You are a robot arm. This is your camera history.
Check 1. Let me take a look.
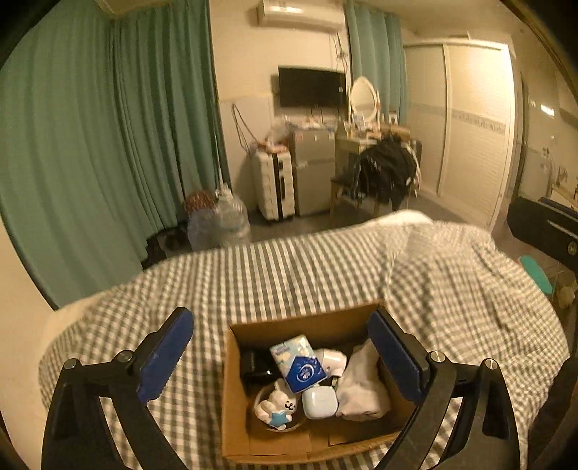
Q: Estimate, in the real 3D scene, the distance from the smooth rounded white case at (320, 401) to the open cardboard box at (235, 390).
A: 11.0cm
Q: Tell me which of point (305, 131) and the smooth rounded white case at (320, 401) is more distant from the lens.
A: point (305, 131)
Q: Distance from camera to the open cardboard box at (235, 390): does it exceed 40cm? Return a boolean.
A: false
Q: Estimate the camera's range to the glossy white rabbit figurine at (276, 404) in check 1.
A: 23.9cm
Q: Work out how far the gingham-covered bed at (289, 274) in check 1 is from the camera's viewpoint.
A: 45.5cm
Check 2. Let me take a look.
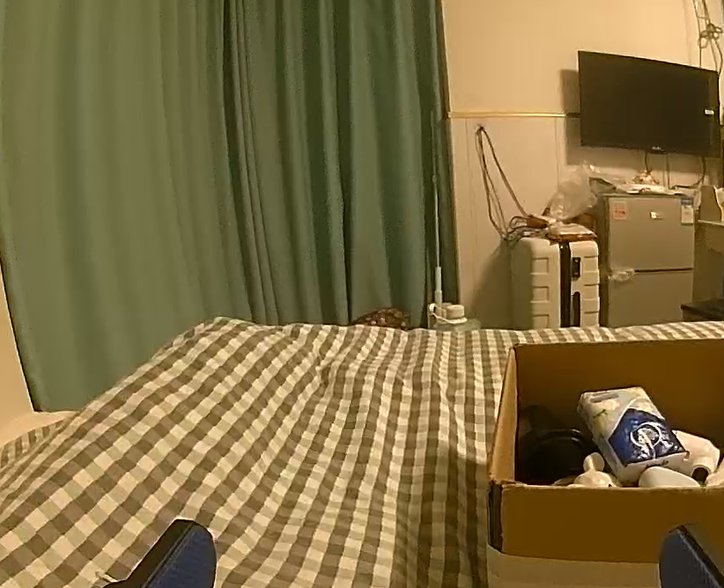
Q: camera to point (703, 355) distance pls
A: 34.5cm
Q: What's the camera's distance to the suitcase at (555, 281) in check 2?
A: 185.6cm
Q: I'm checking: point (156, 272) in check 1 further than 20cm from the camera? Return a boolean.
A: true
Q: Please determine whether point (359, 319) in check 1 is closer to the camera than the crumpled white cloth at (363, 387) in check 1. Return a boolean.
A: false
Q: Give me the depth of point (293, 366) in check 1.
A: 26.2cm
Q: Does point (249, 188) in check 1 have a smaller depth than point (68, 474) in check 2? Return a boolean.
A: false
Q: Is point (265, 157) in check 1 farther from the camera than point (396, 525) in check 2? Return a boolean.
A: true
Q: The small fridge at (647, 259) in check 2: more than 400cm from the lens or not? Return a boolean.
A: false
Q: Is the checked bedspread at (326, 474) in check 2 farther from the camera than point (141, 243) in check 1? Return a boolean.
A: false
